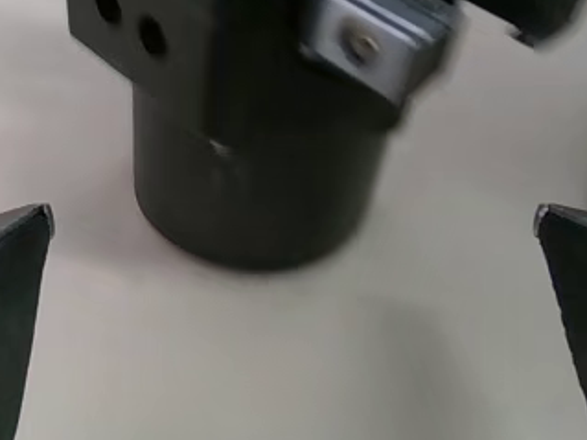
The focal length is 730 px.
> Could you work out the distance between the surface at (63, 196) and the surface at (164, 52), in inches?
2.2 in
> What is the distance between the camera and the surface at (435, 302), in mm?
133 mm
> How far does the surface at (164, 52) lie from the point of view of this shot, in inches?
3.7 in
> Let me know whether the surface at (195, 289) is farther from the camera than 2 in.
Yes
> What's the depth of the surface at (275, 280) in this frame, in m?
0.132 m
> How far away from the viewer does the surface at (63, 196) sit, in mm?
139 mm
